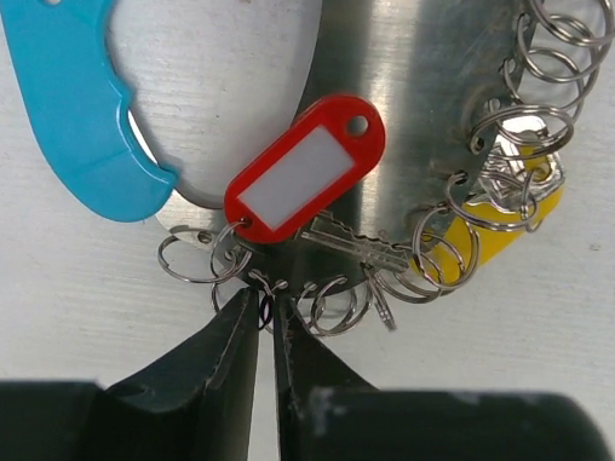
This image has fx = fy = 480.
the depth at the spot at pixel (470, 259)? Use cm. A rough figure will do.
15 centimetres
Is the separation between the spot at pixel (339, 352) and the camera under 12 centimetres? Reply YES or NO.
NO
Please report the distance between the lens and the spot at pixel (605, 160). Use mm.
137 millimetres
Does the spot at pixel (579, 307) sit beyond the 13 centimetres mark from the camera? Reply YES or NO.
YES
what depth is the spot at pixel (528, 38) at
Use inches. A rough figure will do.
5 inches
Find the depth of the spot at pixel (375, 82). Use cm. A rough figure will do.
12 centimetres
